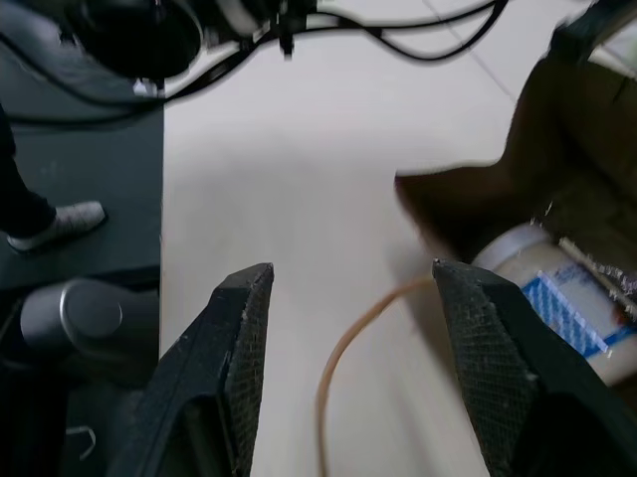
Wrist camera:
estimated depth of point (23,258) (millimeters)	1111
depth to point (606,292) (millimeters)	185
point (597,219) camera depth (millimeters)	203
